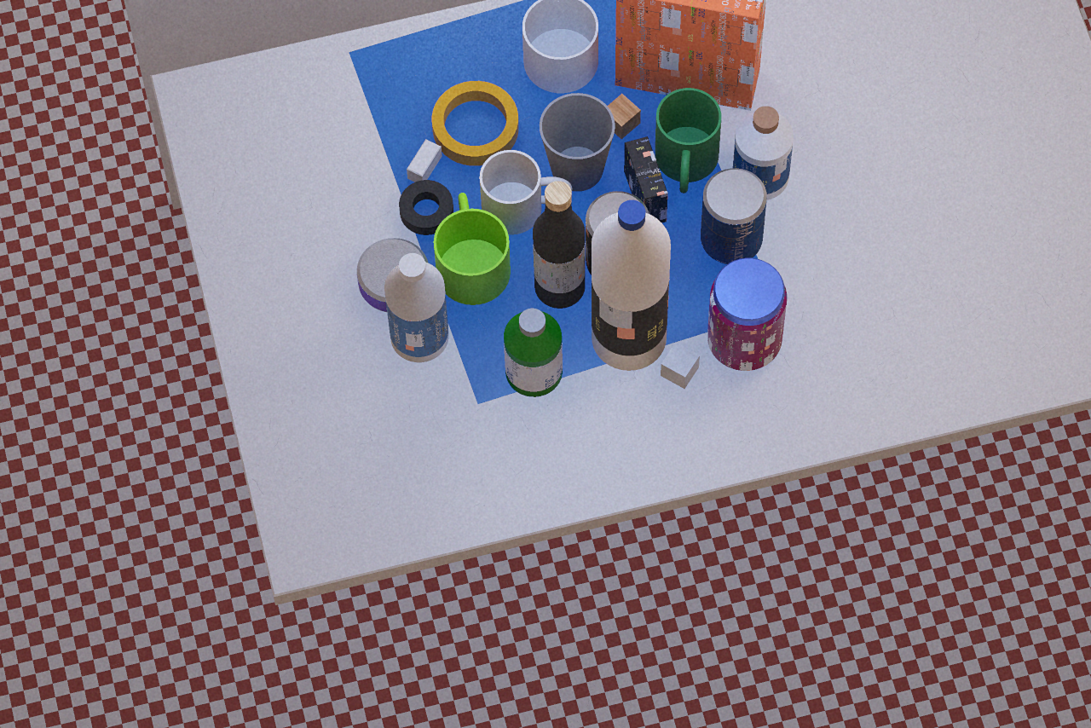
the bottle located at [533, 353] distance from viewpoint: 12.6 feet.
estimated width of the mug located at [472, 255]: 0.3 feet.
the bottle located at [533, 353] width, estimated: 0.2 feet.
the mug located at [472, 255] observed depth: 13.2 feet.
